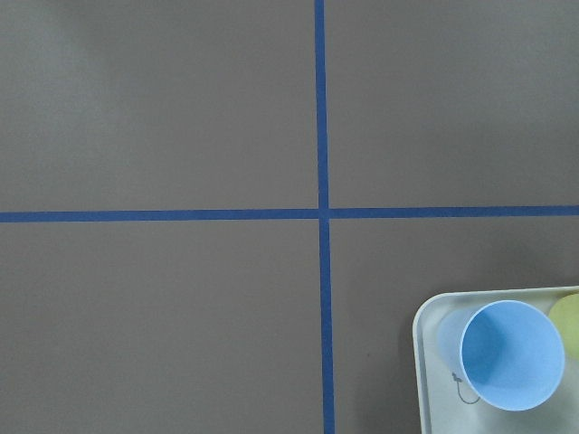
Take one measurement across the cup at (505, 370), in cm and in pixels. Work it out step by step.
Real size ≈ 8.3 cm
Endpoints: (491, 303), (514, 411)
Apparent size = √((514 − 491)² + (411 − 303)²) = 110 px
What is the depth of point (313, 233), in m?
0.40
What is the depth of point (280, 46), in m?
0.43
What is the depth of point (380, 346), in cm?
38.5
